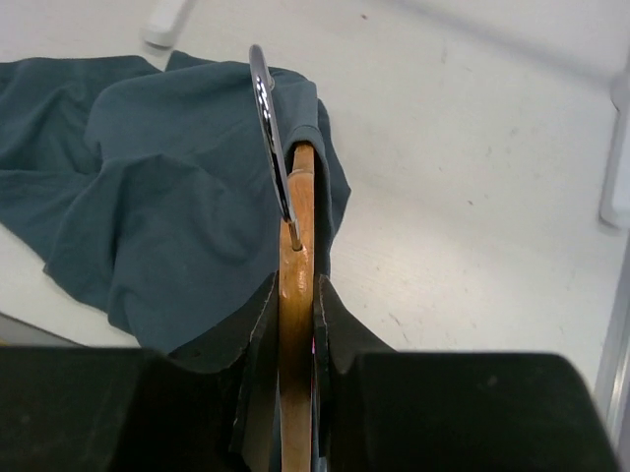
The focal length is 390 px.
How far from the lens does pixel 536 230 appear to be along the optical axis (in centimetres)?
44.6

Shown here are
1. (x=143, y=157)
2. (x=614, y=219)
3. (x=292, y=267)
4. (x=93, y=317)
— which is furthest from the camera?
(x=614, y=219)

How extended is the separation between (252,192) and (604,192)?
1.377 ft

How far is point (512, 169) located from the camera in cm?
45.8

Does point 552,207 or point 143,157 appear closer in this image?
point 143,157

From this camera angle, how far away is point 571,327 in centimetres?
42.8

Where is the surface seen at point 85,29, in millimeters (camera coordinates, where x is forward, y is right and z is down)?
(458, -277, -255)

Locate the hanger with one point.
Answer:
[299, 197]

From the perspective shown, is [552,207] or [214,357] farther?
[552,207]

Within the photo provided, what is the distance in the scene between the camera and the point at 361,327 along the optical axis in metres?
0.094

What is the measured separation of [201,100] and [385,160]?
0.212 metres

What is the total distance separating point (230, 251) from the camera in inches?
14.38

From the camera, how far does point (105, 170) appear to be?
36.2 cm

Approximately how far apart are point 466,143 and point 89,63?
1.481 feet

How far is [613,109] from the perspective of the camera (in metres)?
0.481

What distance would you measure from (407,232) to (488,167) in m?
0.131

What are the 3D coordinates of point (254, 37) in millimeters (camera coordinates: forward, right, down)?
(469, -75, -251)

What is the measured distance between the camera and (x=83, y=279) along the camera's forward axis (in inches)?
15.29
